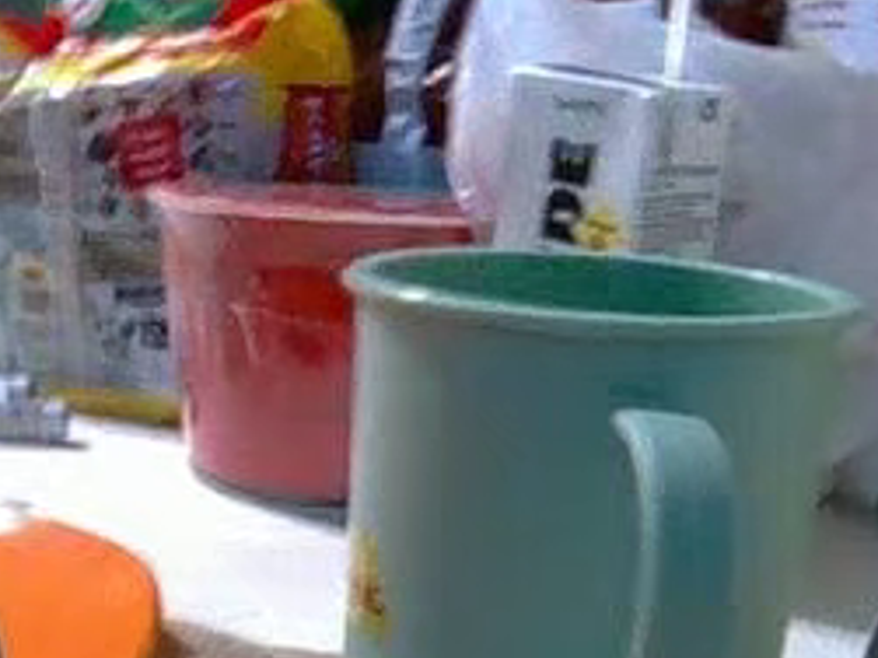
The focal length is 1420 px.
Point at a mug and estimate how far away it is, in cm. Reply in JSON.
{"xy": [561, 533], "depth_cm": 21.0}
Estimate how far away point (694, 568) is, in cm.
18.2
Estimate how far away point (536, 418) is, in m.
0.207
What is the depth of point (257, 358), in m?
0.388
